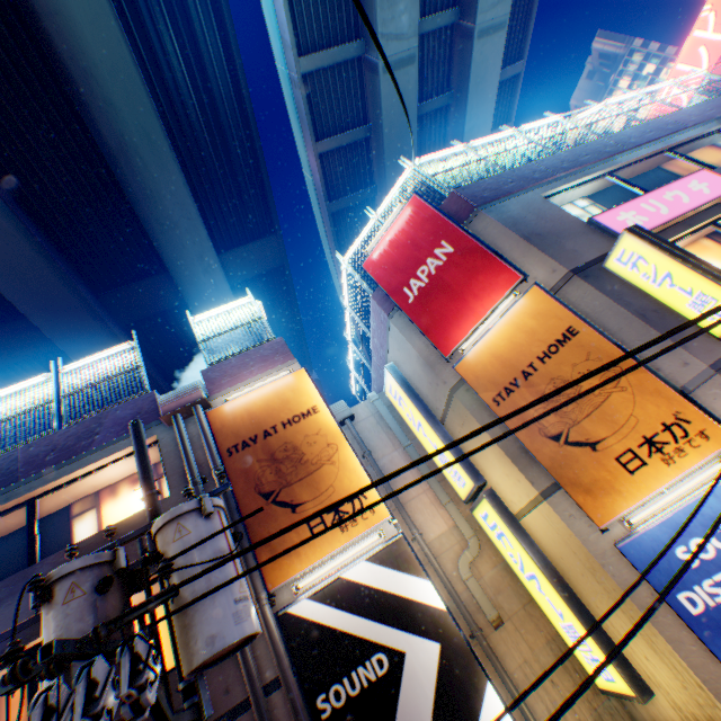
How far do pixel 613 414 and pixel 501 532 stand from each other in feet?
14.3

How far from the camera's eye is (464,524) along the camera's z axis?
10.5 m

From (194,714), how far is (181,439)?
531cm

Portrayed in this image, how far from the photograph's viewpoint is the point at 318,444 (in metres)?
8.23

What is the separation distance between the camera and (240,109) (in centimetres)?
1753

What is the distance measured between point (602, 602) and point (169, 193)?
826 inches

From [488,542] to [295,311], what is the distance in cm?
2210

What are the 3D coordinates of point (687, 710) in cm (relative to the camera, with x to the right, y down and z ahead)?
(574, 614, 632)

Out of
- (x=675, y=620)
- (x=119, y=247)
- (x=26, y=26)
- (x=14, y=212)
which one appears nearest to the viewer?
(x=675, y=620)

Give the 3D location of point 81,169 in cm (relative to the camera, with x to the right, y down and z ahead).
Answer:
(-1230, -842, 1590)

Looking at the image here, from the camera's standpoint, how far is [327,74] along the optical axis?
1719cm

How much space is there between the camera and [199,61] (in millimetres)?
15516

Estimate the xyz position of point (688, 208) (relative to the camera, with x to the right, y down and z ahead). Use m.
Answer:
(8.08, -3.73, 8.87)

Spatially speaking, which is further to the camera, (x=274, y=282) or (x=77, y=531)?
(x=274, y=282)

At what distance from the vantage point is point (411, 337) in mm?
10164

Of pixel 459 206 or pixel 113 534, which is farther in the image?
pixel 459 206

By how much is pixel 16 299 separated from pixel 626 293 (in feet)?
76.6

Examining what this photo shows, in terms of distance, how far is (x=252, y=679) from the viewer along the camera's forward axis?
569cm

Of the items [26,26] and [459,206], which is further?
[26,26]

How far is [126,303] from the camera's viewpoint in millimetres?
20703

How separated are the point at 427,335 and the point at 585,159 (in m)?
7.40

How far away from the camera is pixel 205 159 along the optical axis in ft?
59.0

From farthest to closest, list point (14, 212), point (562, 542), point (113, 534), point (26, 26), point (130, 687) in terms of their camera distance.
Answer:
point (14, 212) → point (26, 26) → point (562, 542) → point (113, 534) → point (130, 687)
